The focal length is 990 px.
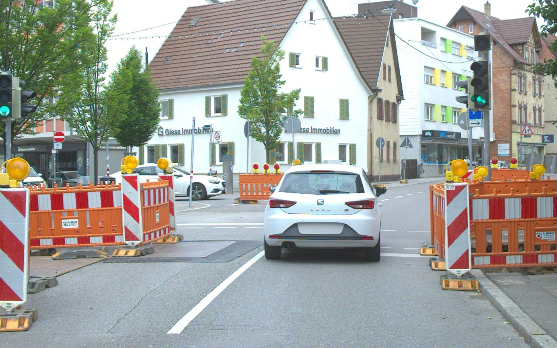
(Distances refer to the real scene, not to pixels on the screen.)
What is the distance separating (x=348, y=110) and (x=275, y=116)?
8890 millimetres

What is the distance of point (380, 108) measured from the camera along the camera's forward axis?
63.1 metres

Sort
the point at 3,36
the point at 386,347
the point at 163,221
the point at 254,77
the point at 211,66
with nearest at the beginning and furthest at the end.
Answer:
the point at 386,347
the point at 163,221
the point at 3,36
the point at 254,77
the point at 211,66

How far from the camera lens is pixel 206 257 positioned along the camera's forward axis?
14954mm

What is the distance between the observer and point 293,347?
8.20m

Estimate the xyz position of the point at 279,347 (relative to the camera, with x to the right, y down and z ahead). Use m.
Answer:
(0.02, 1.44, 8.14)

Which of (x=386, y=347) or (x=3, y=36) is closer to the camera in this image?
(x=386, y=347)

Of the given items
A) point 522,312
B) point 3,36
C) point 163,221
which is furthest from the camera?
point 3,36

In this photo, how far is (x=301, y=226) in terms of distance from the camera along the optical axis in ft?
45.5

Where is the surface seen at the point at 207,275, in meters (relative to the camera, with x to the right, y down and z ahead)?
(-0.90, 1.36, 12.89)

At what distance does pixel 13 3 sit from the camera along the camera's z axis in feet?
77.9

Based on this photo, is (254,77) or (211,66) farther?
(211,66)

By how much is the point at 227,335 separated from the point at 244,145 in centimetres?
4306

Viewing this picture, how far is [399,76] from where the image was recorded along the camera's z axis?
67752 mm

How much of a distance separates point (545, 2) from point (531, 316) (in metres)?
5.22

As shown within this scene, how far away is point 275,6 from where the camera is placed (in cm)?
5569

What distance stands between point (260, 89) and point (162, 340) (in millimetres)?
40079

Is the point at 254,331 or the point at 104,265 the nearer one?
the point at 254,331

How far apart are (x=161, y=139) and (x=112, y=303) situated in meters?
46.2

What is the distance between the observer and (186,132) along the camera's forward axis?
5487 cm

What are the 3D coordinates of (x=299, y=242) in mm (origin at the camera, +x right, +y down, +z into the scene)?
(313, 998, 13815)

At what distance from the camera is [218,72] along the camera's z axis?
54058 mm

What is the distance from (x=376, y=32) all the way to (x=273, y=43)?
19.9m
